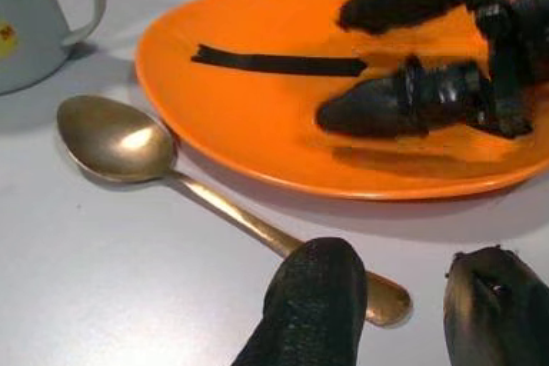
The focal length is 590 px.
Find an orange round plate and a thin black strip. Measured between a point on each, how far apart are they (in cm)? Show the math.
Orange round plate: at (245, 119), depth: about 28.4 cm
Thin black strip: at (325, 66), depth: about 31.1 cm
Gap across the image: about 5.0 cm
Depth gap = 31.1 - 28.4 = 2.7 cm
Total distance = sqrt(gap across the image^2 + depth gap^2) = sqrt(5.0^2 + 2.7^2) = 5.7 cm
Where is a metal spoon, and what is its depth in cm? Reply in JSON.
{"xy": [115, 140], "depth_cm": 27.3}
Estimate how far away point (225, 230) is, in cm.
24.3
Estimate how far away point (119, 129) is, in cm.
27.6
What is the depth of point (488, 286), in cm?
8.0
